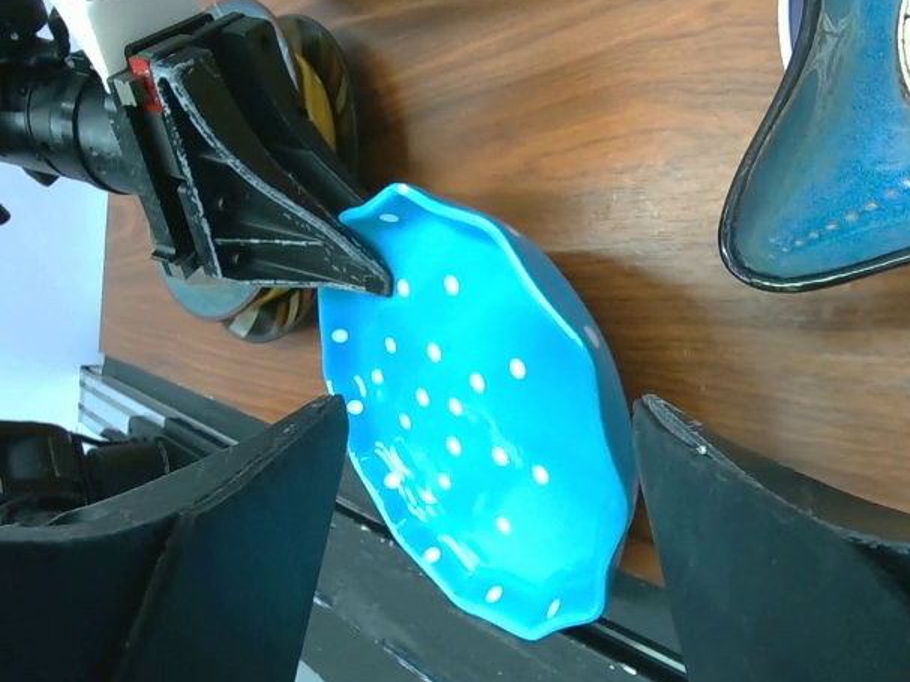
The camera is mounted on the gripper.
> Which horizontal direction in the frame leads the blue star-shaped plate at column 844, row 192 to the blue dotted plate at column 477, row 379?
left
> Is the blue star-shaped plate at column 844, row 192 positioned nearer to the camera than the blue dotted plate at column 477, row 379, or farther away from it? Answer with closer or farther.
closer
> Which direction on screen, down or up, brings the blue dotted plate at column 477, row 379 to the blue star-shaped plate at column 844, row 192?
up
